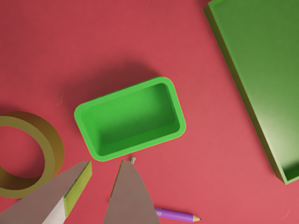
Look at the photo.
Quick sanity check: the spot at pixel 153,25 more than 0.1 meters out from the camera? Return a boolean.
true
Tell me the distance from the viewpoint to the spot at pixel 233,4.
0.189 meters
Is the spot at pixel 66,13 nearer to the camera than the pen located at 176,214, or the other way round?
the spot at pixel 66,13
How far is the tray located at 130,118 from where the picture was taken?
0.213 meters
